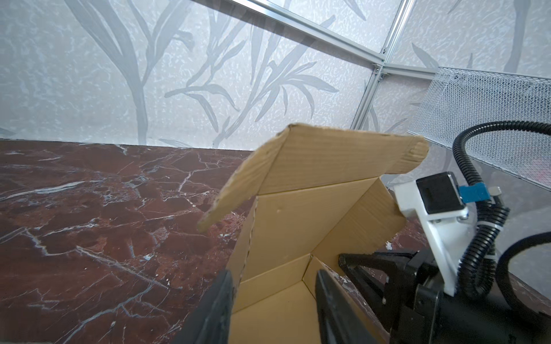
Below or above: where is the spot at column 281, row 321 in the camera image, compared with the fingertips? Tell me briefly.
In the camera image, the spot at column 281, row 321 is below the fingertips.
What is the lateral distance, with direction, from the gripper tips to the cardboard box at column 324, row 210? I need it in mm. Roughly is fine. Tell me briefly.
Estimate: 48 millimeters to the right.
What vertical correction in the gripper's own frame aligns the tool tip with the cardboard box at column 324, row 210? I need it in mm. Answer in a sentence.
Move the gripper 29 millimeters down.
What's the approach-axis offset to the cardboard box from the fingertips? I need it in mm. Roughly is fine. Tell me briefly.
88 millimeters along the approach axis.
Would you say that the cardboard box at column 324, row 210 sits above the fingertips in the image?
Yes.
